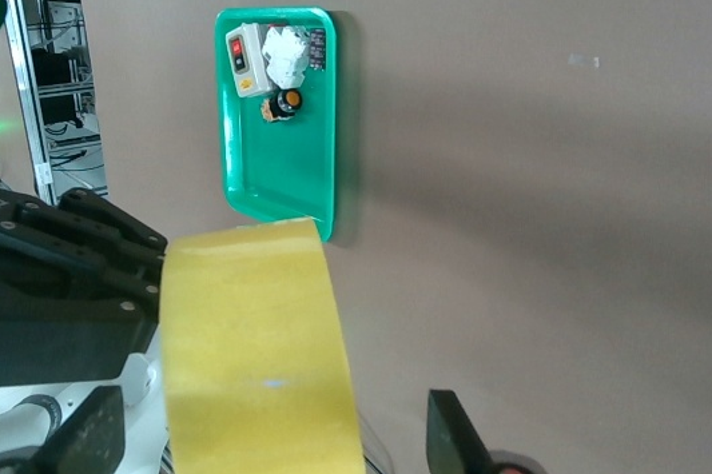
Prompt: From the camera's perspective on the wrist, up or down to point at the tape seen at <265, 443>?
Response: down

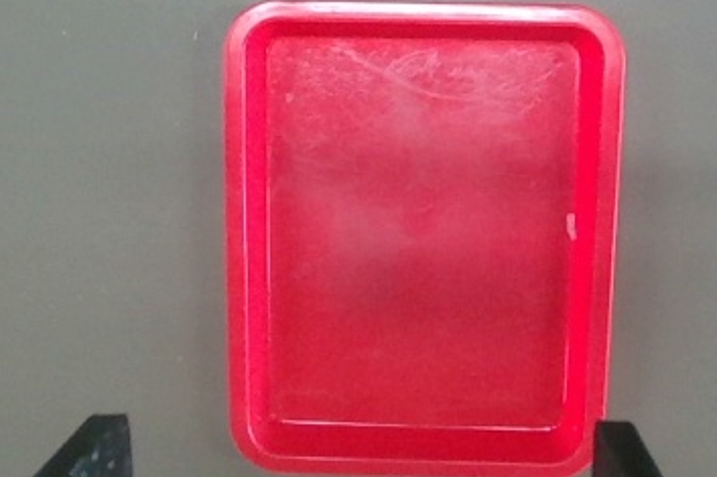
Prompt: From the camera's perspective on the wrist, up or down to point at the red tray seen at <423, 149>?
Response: up

